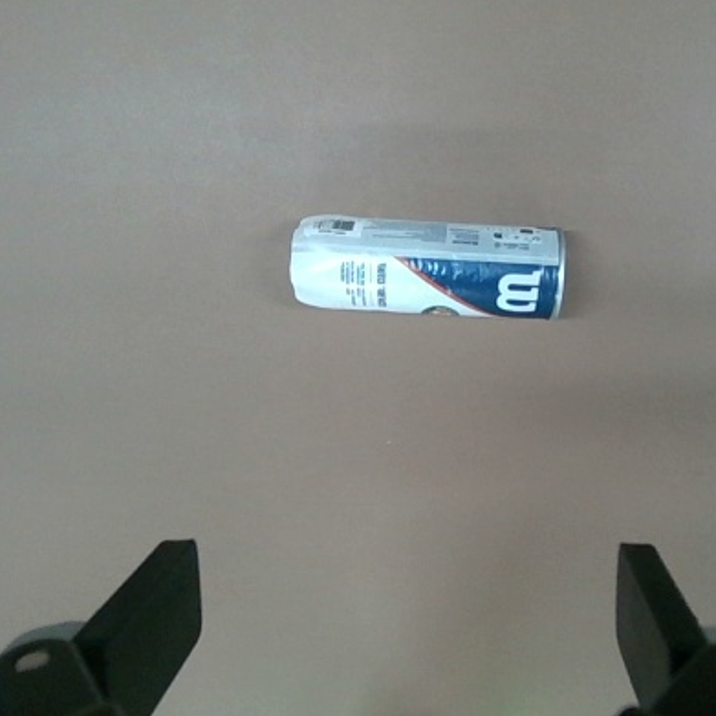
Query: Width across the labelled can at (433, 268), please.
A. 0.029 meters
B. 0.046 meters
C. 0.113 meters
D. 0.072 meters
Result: D. 0.072 meters
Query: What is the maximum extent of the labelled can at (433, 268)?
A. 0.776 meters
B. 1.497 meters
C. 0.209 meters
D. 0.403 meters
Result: C. 0.209 meters
